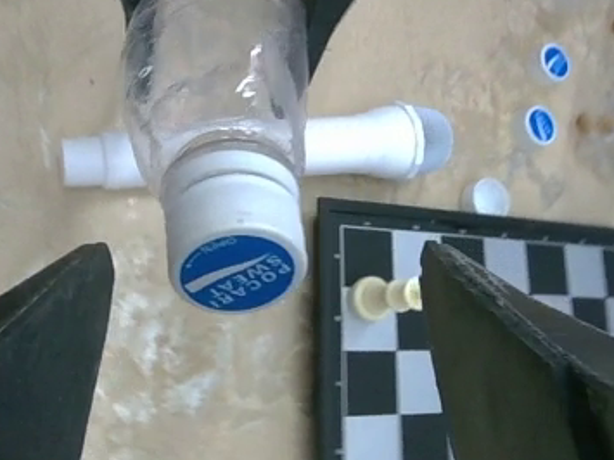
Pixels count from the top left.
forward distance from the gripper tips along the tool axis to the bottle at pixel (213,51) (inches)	1.9
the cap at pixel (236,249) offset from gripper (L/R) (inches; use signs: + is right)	-0.2
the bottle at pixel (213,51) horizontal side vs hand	left
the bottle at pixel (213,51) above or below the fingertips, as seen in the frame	above
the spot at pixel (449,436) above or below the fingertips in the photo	below
